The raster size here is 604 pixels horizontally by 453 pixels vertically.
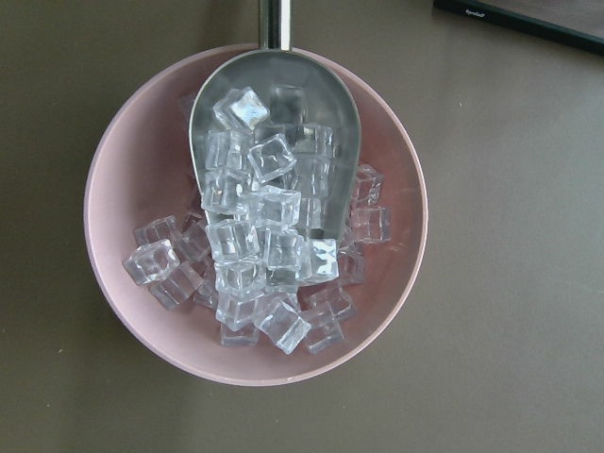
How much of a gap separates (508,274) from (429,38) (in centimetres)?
20.7

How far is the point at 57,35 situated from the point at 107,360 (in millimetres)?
256

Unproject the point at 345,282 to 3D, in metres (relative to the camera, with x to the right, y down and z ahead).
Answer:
(0.030, 0.041, 0.311)

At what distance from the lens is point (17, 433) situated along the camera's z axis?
1.093ft

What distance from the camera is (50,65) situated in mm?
338

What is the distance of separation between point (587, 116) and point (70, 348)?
464 millimetres

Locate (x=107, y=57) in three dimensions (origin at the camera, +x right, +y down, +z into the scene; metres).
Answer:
(-0.154, -0.132, 0.341)

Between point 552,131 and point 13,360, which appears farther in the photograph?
point 552,131

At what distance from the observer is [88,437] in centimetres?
33.7

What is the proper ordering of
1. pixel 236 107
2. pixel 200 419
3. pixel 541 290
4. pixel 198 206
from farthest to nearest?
pixel 541 290 → pixel 200 419 → pixel 198 206 → pixel 236 107

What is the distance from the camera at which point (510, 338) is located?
0.364 metres

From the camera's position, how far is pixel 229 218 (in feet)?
0.862

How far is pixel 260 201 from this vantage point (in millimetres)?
255

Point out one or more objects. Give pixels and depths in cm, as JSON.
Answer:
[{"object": "pink ice bowl", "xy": [114, 209], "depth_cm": 27.1}]

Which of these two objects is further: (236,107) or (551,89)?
(551,89)

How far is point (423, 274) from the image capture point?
359mm

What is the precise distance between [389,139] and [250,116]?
0.087 metres

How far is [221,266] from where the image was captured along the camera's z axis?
0.855 feet
